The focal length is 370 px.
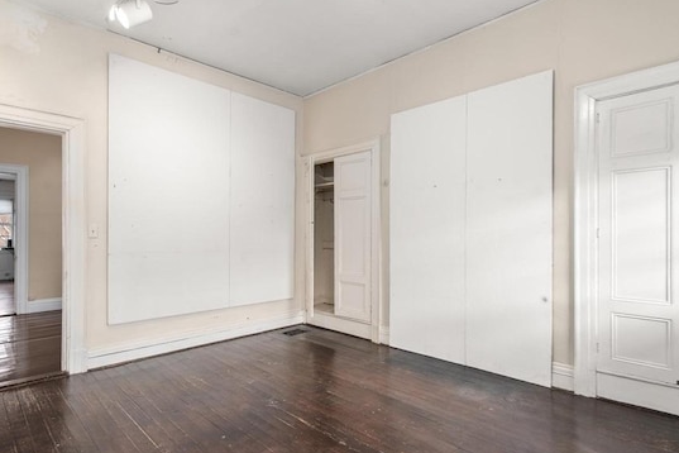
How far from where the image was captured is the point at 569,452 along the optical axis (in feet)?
6.93

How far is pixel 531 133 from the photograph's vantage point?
318 centimetres

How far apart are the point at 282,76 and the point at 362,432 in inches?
154

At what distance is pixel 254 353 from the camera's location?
12.4ft

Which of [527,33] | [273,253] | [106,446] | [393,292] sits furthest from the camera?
[273,253]

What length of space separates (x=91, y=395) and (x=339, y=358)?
6.99 ft

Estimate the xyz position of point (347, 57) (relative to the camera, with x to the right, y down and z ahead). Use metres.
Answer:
(0.07, -1.84, 4.09)

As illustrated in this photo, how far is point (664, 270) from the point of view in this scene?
2.66m

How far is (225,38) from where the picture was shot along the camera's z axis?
3630mm

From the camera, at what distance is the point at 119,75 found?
3463 mm

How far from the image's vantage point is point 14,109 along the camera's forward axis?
2929 millimetres

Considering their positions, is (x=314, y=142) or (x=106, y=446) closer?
(x=106, y=446)

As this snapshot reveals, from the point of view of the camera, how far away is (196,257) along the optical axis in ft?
13.1

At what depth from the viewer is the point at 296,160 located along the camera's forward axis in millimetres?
5141

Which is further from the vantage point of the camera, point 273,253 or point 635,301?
point 273,253

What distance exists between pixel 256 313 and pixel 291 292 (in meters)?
0.59

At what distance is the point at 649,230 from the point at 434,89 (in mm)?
2197

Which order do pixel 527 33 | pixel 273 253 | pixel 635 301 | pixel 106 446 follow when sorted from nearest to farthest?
pixel 106 446 < pixel 635 301 < pixel 527 33 < pixel 273 253

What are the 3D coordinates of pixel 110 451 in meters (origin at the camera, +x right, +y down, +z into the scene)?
(-1.30, 1.28, 2.02)

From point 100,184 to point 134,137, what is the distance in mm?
564

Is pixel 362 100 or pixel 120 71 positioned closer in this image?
pixel 120 71

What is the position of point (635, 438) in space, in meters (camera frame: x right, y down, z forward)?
(1.77, 1.27, 2.27)

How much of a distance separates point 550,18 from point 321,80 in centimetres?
248
